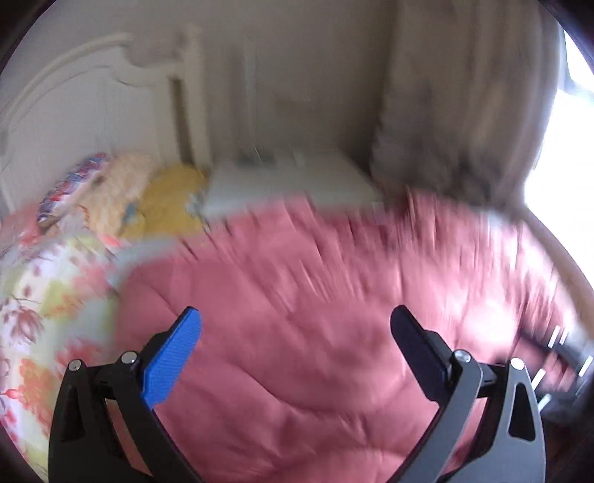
Input: What depth would a depth sensor at the camera report for the spot at 150,192, in inches? No need to be exact. Digits only.
Output: 25
Input: What depth would a depth sensor at the camera report for the spot at 336,111, in inches? No need to be exact. Digits only.
Output: 32
Input: What depth would a depth sensor at the camera report for the spot at 398,240, in inches? No need to be exact. Digits only.
Output: 10
Input: What depth would a depth sensor at the camera report for the spot at 373,252, in inches? No need to be exact. Digits only.
Output: 10
Input: What depth would a depth sensor at the camera report for the spot at 109,286, in inches? No need to be exact. Digits only.
Output: 8
Input: What depth would a depth sensor at the camera report for the spot at 460,394, in inches? No need to be exact. Digits only.
Output: 2
Input: So how far away from us is the spot at 394,74 in this picture, in inches? No need to be exact. Digits only.
Output: 21
Input: how far is it the spot at 398,240 to the spot at 394,74
Answer in inches. No need to be exact. Digits only.
Output: 25
